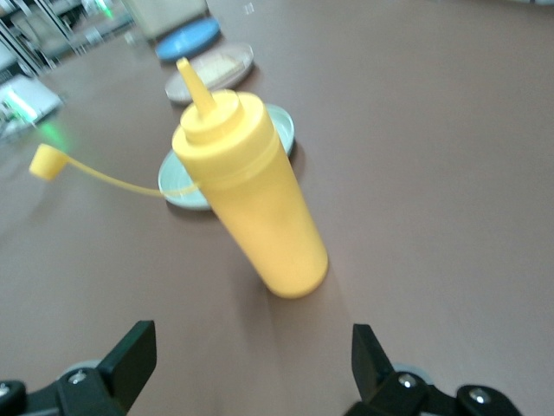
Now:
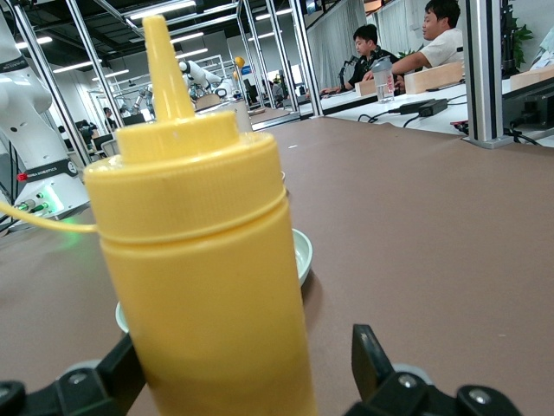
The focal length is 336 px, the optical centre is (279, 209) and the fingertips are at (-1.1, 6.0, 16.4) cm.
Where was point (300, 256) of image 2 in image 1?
[285, 131]
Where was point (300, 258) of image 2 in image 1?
[285, 132]
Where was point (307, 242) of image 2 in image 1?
[287, 117]
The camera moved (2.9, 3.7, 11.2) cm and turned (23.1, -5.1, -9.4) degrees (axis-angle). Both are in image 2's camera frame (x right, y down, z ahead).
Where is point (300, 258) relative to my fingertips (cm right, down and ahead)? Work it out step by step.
In image 1: (285, 132)
Lens distortion: small
Without the rotation = (285, 132) rotated by (-23.1, 5.1, 9.4) degrees = (316, 273)
Disparity in x = 316 - 300 = 16 px
Pixels from centre = 316 - 279 = 37 px
Depth = (focal length * move right - pixels from centre * move ahead) / disparity = (336 * 2.9 - 37 * 11.2) / 16 = (974.4 - 414.4) / 16 = 560 / 16 = 35.0 cm
Right of the camera = (x - centre x) * depth / focal length = (300 - 279) * 35.0 / 336 = 2.2 cm
Down from the camera = (y - centre y) * depth / focal length = (258 - 209) * 35.0 / 336 = 5.1 cm
Offset = (right, down, depth) - fingertips = (2.2, 5.1, 35.0) - (-1.1, 6.0, 16.4) = (3.3, -0.9, 18.6) cm
Between the fingers? no
